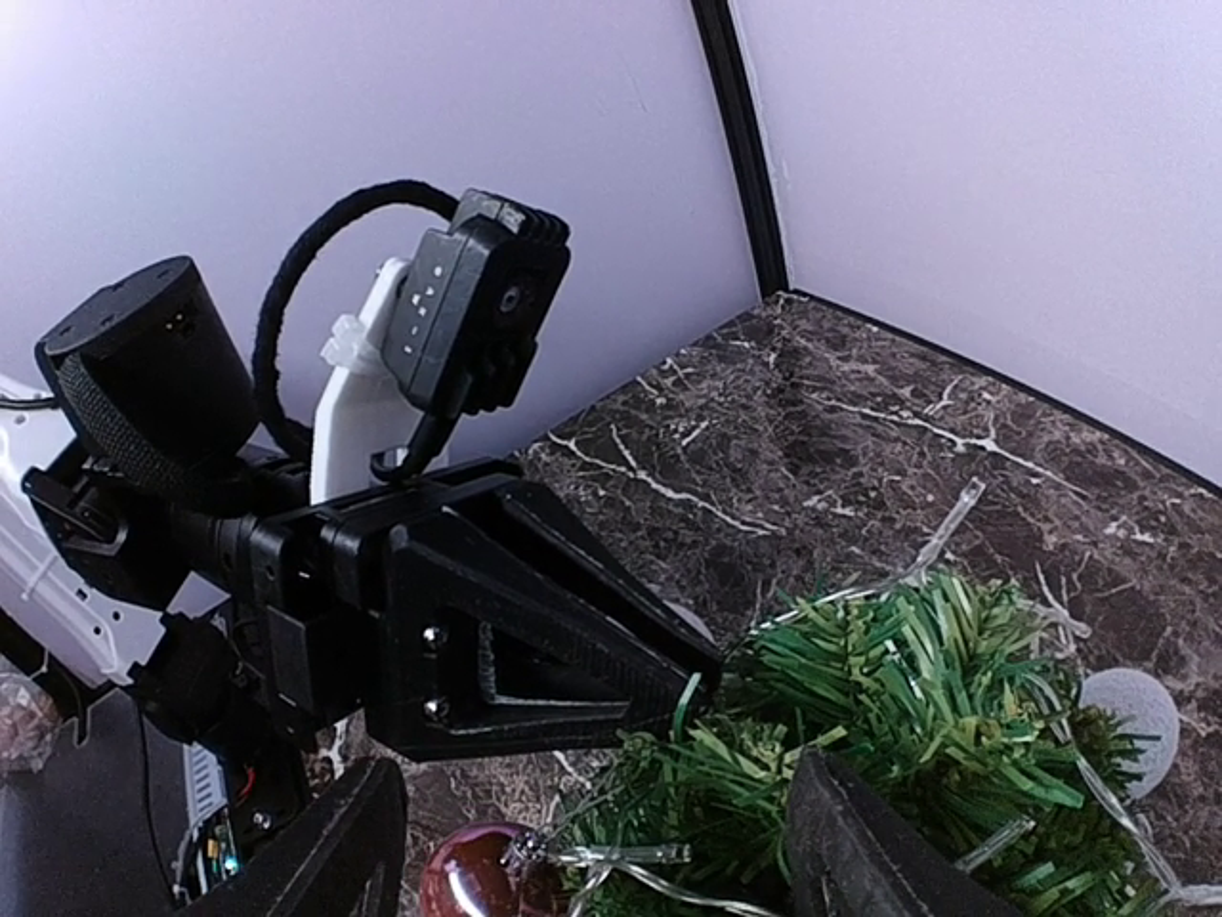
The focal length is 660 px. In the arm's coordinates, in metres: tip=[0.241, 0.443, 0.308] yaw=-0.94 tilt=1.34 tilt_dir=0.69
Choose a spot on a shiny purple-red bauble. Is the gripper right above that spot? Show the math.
Shiny purple-red bauble: at (468, 879)
Spot straight below the gripper: (655, 865)
Error right in the picture ≈ -0.060 m
Error up in the picture ≈ 0.008 m (measured parallel to the ground, though from here the point appears below the landing spot)
Picture right, in the arm's axes = (cos(yaw), sin(yaw)) = (cos(-0.94), sin(-0.94)) = (0.590, -0.808)
Picture up, in the arm's axes = (-sin(yaw), cos(yaw)) = (0.808, 0.590)
Move = error right * picture right + error up * picture up = -0.060 * (0.590, -0.808) + 0.008 * (0.808, 0.590) = (-0.029, 0.053) m
Goal = tip + move = (0.241, 0.443) + (-0.029, 0.053) = (0.212, 0.496) m
Length of the move = sqrt((-0.029)^2 + 0.053^2) = 0.060 m
Lined up (within 0.02 m)? 0.060 >= 0.02, so no
